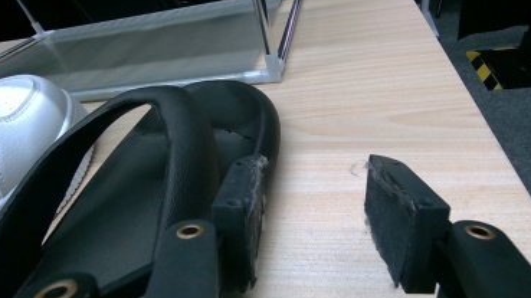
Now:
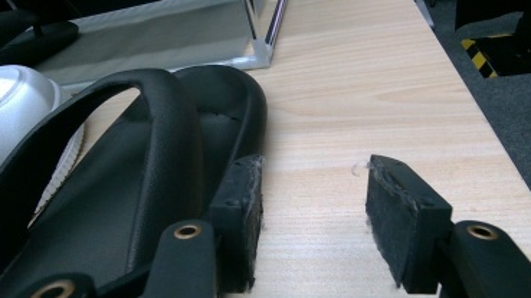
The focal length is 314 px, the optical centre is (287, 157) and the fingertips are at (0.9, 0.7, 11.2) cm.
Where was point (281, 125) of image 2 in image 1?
[294, 144]
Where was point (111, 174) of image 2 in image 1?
[124, 192]
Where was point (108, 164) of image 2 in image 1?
[121, 180]
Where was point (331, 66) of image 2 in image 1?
[343, 84]
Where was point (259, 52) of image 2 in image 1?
[271, 67]
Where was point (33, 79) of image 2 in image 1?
[47, 89]
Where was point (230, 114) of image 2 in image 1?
[243, 132]
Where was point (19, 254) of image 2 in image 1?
[32, 273]
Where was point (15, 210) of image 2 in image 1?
[28, 230]
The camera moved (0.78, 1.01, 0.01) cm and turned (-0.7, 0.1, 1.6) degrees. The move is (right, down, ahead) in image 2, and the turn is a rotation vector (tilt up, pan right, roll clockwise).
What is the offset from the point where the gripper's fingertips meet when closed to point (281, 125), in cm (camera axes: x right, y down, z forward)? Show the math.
Same point in image 1: (294, 144)
Lens distortion: small
Corrected for the turn = (294, 144) rotated by (0.7, -0.1, -1.6) degrees = (293, 140)
Shift in y = 140 - 125 = 15 px
Pixels from centre = 140 - 157 = -17 px
Depth = (focal length * move down - pixels from centre * move ahead) / shift = (314 * 1.01 - (-17) * 0.01) / 15 = (317.14 - (-0.17)) / 15 = 317.31 / 15 = 21.2 cm
Right of the camera = (x - centre x) * depth / focal length = (281 - 287) * 21.2 / 314 = -0.4 cm
Down from the camera = (y - centre y) * depth / focal length = (125 - 157) * 21.2 / 314 = -2.2 cm
From the fingertips = (right, down, depth) - fingertips = (-0.4, -2.2, 21.2) - (0.9, 0.7, 11.2) = (-1.3, -2.9, 10.0) cm
Between the fingers? no
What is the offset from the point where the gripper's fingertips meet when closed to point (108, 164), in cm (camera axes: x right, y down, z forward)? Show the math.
Same point in image 1: (121, 180)
Lens distortion: small
Corrected for the turn = (121, 180) rotated by (0.7, -0.1, -1.6) degrees = (121, 181)
Shift in y = 181 - 164 = 17 px
Pixels from centre = 181 - 157 = 24 px
Depth = (focal length * move down - pixels from centre * move ahead) / shift = (314 * 1.01 - 24 * 0.01) / 17 = (317.14 - 0.24) / 17 = 316.9 / 17 = 18.6 cm
Right of the camera = (x - centre x) * depth / focal length = (108 - 287) * 18.6 / 314 = -10.6 cm
Down from the camera = (y - centre y) * depth / focal length = (164 - 157) * 18.6 / 314 = 0.4 cm
From the fingertips = (right, down, depth) - fingertips = (-10.6, 0.4, 18.6) - (0.9, 0.7, 11.2) = (-11.5, -0.3, 7.4) cm
Between the fingers? no
